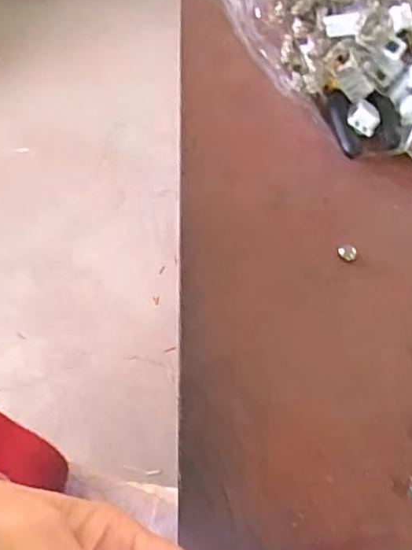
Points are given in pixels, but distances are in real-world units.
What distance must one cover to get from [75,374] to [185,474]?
32.14 inches

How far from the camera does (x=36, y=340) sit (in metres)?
1.127

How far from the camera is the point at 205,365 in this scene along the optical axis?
31.8 centimetres

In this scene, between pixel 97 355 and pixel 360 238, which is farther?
pixel 97 355

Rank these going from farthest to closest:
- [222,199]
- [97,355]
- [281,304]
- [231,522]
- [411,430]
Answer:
[97,355] > [222,199] > [281,304] > [411,430] > [231,522]

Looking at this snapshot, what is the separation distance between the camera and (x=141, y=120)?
1.611 m

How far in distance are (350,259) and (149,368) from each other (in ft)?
2.563

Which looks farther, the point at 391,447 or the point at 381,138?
the point at 381,138

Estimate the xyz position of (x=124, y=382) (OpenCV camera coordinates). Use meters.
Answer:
(-0.151, 0.202, 1.078)

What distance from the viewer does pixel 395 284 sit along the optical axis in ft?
1.155

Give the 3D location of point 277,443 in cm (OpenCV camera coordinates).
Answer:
(3.8, 8.8, 29.1)

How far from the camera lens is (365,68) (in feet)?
1.378

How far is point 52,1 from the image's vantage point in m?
1.817

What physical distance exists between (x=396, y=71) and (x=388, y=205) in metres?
0.111

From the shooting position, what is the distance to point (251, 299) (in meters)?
0.344

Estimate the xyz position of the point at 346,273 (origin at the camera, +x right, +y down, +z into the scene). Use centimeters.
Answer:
(9.0, -0.1, 35.5)

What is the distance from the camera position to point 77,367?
41.92 inches

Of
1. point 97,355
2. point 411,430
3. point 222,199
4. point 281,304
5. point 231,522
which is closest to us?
point 231,522

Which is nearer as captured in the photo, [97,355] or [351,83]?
[351,83]

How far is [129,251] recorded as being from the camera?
1261 millimetres

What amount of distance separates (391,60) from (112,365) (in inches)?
31.67

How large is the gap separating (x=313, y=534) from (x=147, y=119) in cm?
148.1

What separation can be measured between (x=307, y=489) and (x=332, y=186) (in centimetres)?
20.6
